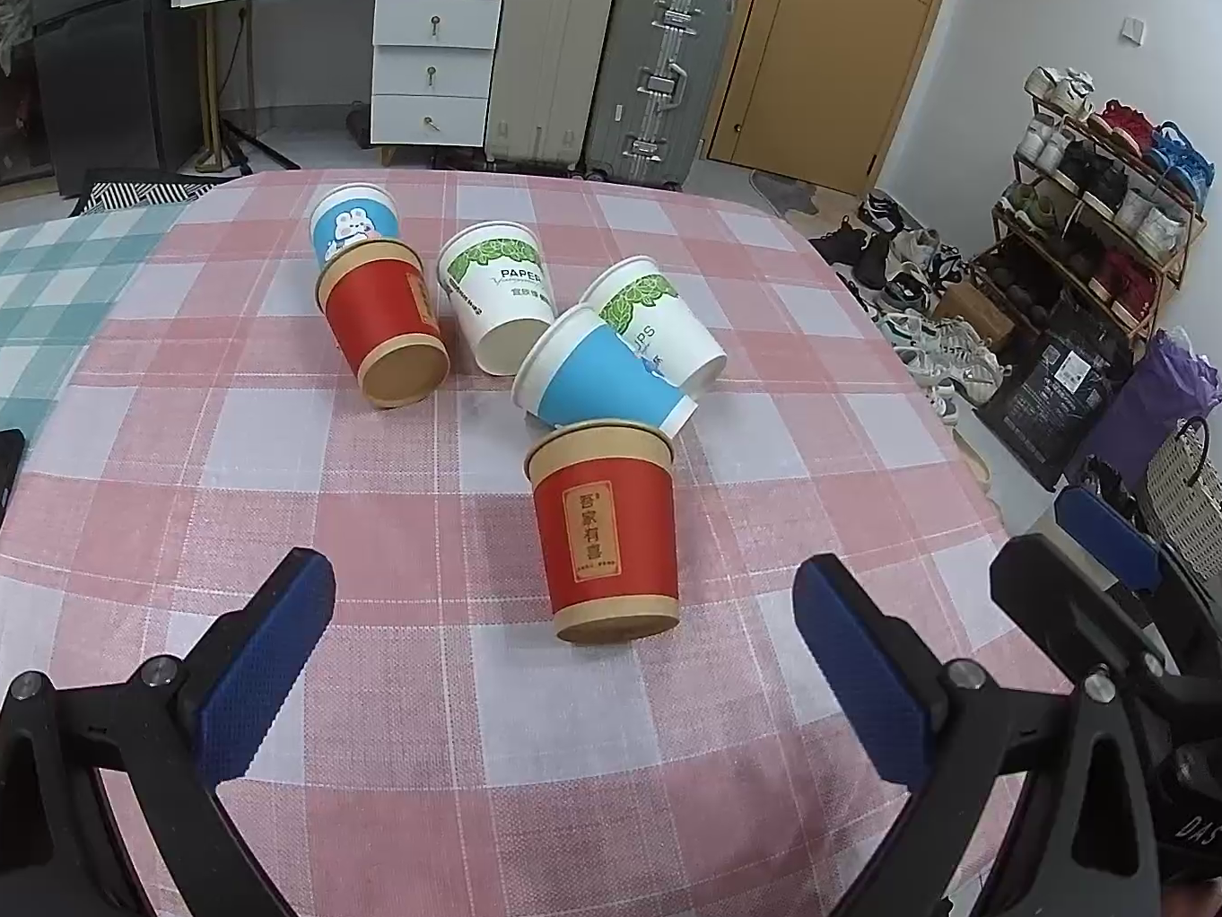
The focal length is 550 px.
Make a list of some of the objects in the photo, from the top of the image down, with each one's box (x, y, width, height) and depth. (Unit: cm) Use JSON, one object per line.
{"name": "blue paper cup", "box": [310, 183, 90, 83], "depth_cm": 35.0}
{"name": "shoe", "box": [809, 218, 58, 48], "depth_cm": 159.3}
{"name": "white green paper cup", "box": [438, 222, 117, 155], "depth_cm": 33.1}
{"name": "shoe", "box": [854, 231, 38, 60], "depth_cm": 156.9}
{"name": "red paper cup", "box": [316, 240, 134, 168], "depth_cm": 29.8}
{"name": "white green paper cup", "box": [580, 256, 148, 142], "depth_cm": 33.3}
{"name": "blue paper cup", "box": [512, 306, 184, 131], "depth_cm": 28.3}
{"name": "red paper cup", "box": [526, 421, 153, 223], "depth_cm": 22.5}

